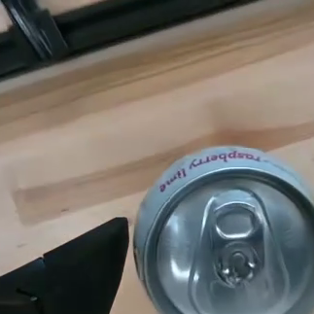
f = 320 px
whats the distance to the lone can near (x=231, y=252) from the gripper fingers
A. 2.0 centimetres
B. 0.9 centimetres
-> B.
